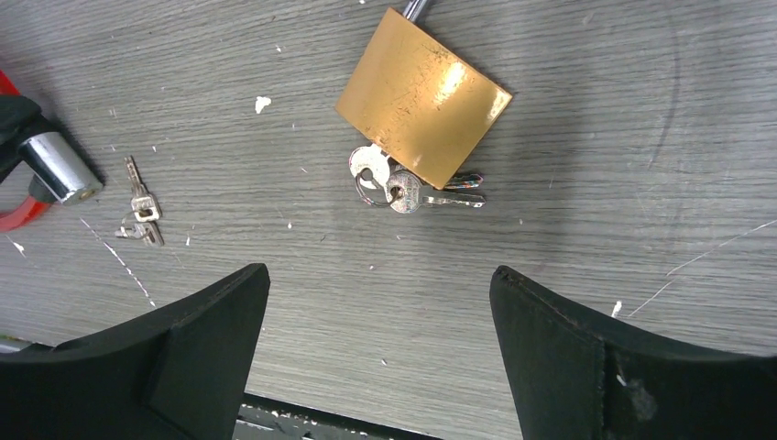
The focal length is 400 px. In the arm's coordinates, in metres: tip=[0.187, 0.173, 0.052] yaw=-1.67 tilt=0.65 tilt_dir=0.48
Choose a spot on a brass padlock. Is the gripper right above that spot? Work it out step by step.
Brass padlock: pixel (424, 105)
Going straight down, the gripper lands at: (412, 234)
Gap right in the image: about 0.010 m
Gap up in the image: about 0.059 m
Image right, in the arm's axes = (cos(yaw), sin(yaw)) = (cos(-1.67), sin(-1.67)) = (-0.099, -0.995)
Image up, in the arm's axes = (-sin(yaw), cos(yaw)) = (0.995, -0.099)
Move = gap right * image right + gap up * image up = 0.010 * (-0.099, -0.995) + 0.059 * (0.995, -0.099) = (0.058, -0.016) m
Goal = tip + move = (0.187, 0.173) + (0.058, -0.016) = (0.245, 0.157) m
Length of the move = sqrt(0.058^2 + (-0.016)^2) = 0.060 m
Lined up (within 0.02 m)? 0.060 >= 0.02, so no
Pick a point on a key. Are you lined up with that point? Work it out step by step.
Key: pixel (144, 203)
Going straight down, the gripper lands at: (412, 234)
Gap right in the image: about -0.173 m
Gap up in the image: about -0.003 m
Image right, in the arm's axes = (cos(yaw), sin(yaw)) = (cos(-1.67), sin(-1.67)) = (-0.099, -0.995)
Image up, in the arm's axes = (-sin(yaw), cos(yaw)) = (0.995, -0.099)
Move = gap right * image right + gap up * image up = -0.173 * (-0.099, -0.995) + (-0.003) * (0.995, -0.099) = (0.014, 0.172) m
Goal = tip + move = (0.187, 0.173) + (0.014, 0.172) = (0.201, 0.345) m
Length of the move = sqrt(0.014^2 + 0.172^2) = 0.173 m
Lined up (within 0.02 m)? 0.173 >= 0.02, so no
